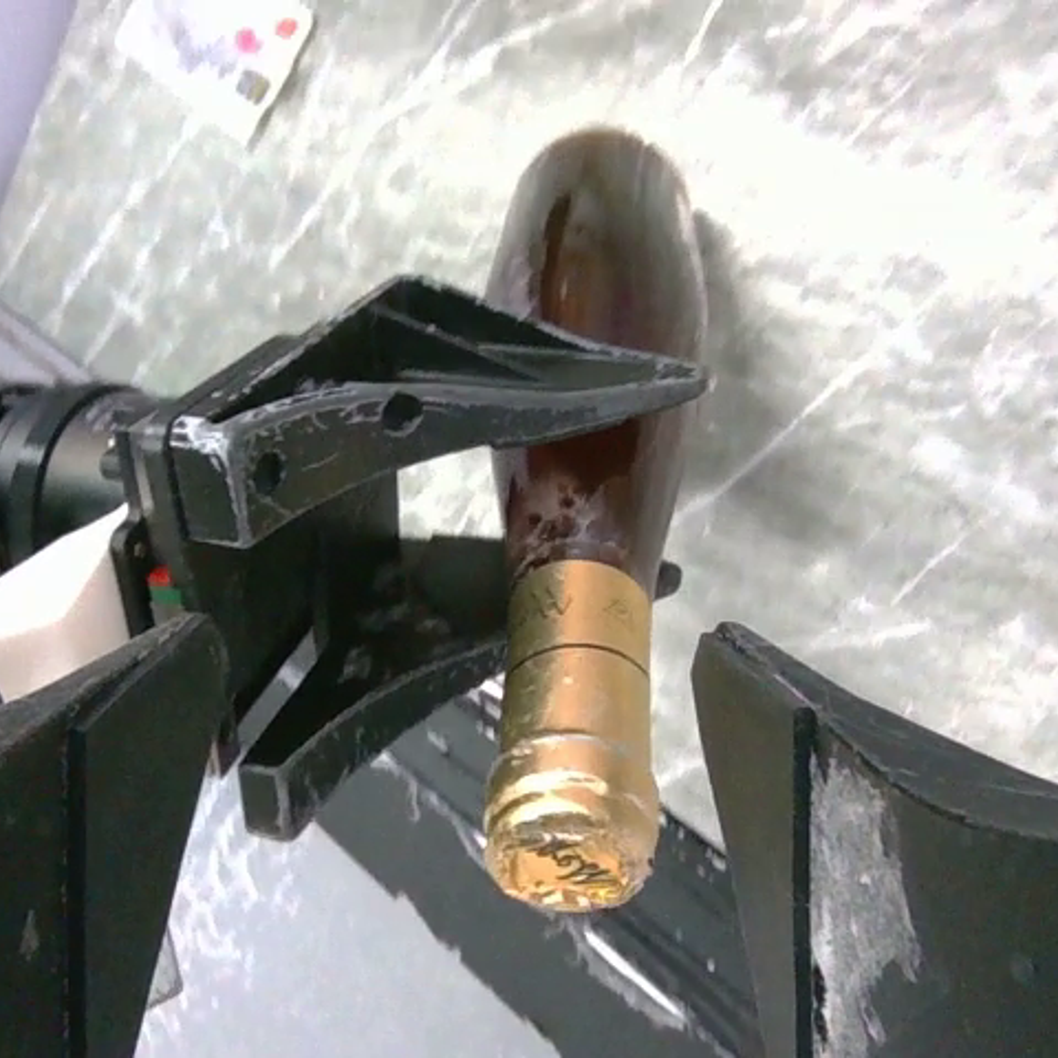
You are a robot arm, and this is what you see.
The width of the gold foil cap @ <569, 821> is 0.027 m.
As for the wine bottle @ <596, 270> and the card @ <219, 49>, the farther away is the card.
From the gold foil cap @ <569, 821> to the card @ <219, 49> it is 0.584 m.
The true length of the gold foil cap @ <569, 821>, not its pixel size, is 0.067 m.
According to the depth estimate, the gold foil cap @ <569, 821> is 0.157 m from the camera.
